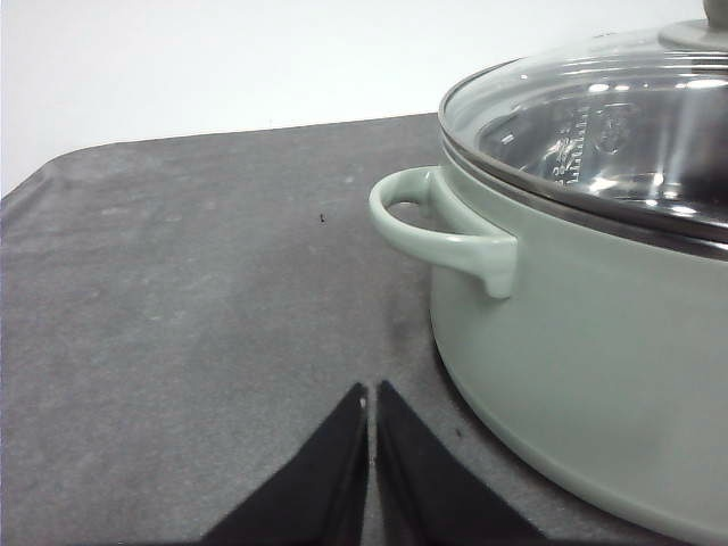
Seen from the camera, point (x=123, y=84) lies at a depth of 26 inches.
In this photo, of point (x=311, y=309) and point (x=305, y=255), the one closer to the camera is point (x=311, y=309).
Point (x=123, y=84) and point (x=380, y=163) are 14 inches apart.
